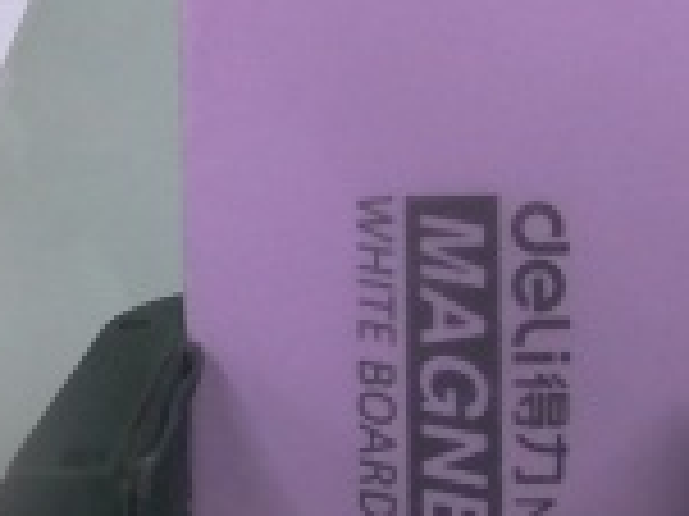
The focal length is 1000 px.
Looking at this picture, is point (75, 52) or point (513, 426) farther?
point (75, 52)

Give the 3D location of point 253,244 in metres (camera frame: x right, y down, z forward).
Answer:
(-0.008, -0.001, 0.091)

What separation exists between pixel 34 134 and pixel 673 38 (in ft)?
0.531

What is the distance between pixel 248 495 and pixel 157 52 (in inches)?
4.50

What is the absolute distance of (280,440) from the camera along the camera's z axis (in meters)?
0.089

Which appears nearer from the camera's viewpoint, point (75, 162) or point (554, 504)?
point (554, 504)

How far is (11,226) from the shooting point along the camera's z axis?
22.5 centimetres

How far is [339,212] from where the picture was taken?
8.9 cm

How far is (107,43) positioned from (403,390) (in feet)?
0.430

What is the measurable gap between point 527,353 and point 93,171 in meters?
0.133

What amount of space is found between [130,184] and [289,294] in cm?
10.7

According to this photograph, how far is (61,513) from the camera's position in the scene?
70mm

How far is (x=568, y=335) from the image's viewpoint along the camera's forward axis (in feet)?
0.282

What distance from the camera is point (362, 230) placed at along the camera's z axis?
8.9 centimetres

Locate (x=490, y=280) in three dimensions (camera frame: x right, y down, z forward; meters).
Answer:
(0.013, 0.002, 0.087)

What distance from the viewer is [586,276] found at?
0.282 ft

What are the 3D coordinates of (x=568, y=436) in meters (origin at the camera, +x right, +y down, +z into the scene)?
(0.020, 0.016, 0.085)

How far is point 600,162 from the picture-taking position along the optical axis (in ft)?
0.284

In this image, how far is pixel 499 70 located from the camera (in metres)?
0.088

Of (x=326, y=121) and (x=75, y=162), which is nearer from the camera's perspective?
(x=326, y=121)
